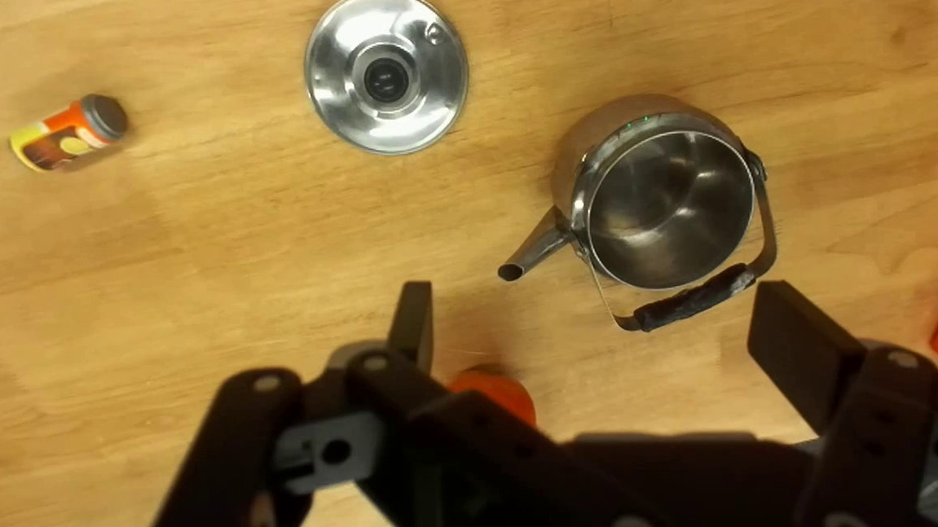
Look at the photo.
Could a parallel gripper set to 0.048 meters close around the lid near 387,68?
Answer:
No.
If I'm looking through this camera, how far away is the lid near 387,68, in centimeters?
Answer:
Roughly 33.2 centimeters.
